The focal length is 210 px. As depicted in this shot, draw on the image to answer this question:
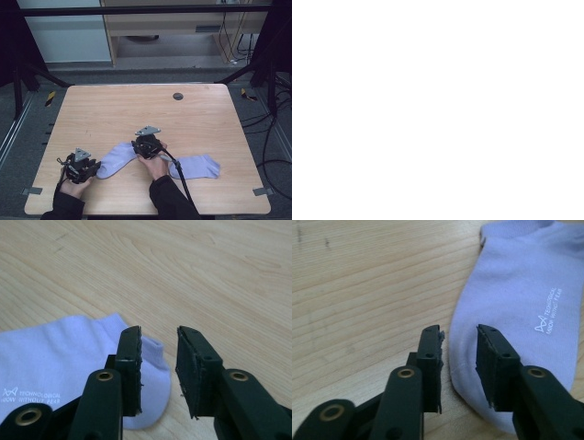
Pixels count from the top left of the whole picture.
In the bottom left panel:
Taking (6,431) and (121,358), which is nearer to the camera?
(6,431)

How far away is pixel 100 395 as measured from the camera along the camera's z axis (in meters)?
0.06

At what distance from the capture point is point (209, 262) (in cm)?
22.2

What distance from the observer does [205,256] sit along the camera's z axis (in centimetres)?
22.8

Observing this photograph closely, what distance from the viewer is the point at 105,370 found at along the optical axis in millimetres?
72

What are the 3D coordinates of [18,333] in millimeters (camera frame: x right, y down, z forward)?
(-109, 3, 172)

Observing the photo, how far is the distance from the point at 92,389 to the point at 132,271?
17.6 cm

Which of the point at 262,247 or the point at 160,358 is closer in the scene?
the point at 160,358

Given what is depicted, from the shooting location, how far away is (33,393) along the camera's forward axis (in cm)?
14.3

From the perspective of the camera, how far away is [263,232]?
0.25m

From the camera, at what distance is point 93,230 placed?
0.878 ft

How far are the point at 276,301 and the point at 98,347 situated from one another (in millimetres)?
163

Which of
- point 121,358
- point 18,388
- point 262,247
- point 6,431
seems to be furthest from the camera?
point 262,247

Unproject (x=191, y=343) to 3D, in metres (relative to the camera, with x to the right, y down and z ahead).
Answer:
(0.018, 0.006, 0.084)

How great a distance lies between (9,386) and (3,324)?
0.07 meters

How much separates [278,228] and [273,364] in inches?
7.52

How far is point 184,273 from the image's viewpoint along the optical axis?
0.21 m
